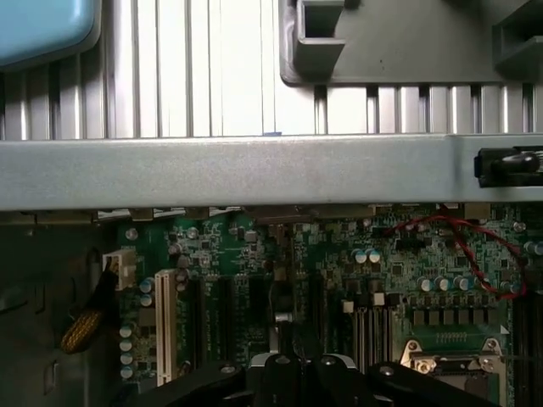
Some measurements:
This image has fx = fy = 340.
In terms of distance from the camera, does the case wall @ (255,170) exceed the spot at (181,89)?
no
Is the spot at (172,241) nearer the camera than the spot at (473,145), or is it the reverse? Answer in a sentence.
I'd say the spot at (473,145).
Looking at this photo, what's the depth of the spot at (106,65) in cm? Tell me briefly.
Close to 24.8 cm.
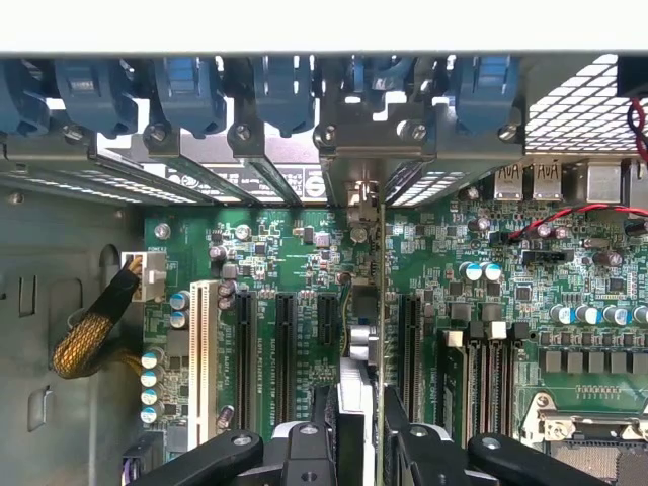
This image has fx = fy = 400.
In terms of distance from the camera, does the spot at (647,332) exceed the spot at (601,186)?
yes
Is the spot at (144,227) nearer the camera than the spot at (362,61), or is it the reverse? Answer in a sentence.
I'd say the spot at (362,61).
Looking at this photo, what's the depth of the spot at (419,334) in cm? Tell me briefly.
Close to 19.8 cm.
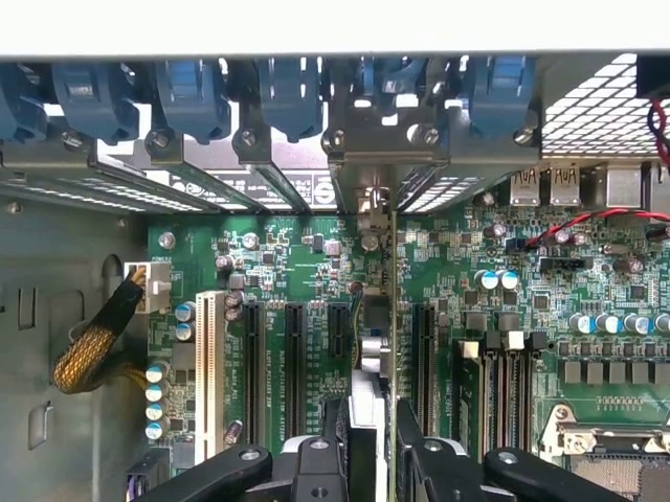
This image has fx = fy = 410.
In terms of distance from the camera, does the spot at (41,462) exceed the spot at (186,172)?
yes
Is the spot at (276,183) nearer the camera than the spot at (118,413), or is it the reverse? Answer in a sentence.
I'd say the spot at (276,183).
Looking at this photo, what's the depth of the spot at (96,133) in cm? Tell me briefly.
Close to 8.6 cm.
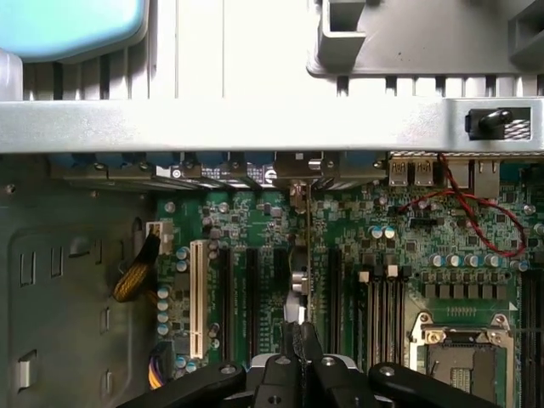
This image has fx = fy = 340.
In terms of distance from the camera, does the spot at (223,226) exceed the spot at (514,144)?
yes
Is the spot at (364,116) nearer the camera than the spot at (413,297), or is it the reverse? Answer in a sentence.
I'd say the spot at (364,116).
Looking at this photo, what's the depth of the spot at (172,79) in cm? Tell me briefly.
Close to 27.8 cm.
